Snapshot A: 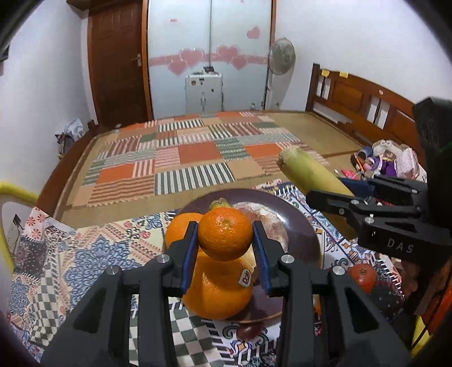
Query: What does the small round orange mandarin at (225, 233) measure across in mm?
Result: 35
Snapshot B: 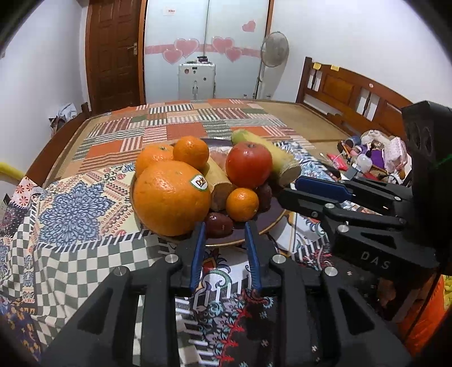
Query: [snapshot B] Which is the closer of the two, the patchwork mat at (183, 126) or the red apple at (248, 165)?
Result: red apple
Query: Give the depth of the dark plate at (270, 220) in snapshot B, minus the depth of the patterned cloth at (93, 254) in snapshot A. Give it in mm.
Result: -26
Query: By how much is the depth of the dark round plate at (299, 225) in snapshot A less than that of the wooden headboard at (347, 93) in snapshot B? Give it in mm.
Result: 768
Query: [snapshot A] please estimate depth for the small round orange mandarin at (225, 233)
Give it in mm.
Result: 99
